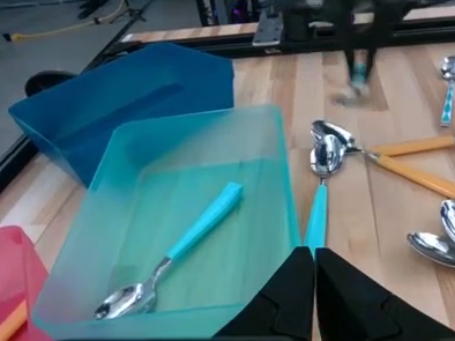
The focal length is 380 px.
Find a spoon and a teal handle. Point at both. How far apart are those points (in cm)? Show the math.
Spoon: at (131, 299), depth ≈ 30.9 cm
Teal handle: at (225, 201), depth ≈ 38.8 cm
Difference across the image ≈ 10.5 cm
Depth difference = 38.8 - 30.9 = 7.9 cm
Total distance = sqrt(difference across the image^2 + depth difference^2) = sqrt(10.5^2 + 7.9^2) = 13.1 cm
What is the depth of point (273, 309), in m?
0.068
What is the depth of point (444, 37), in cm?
64.8
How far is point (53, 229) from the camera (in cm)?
40.3
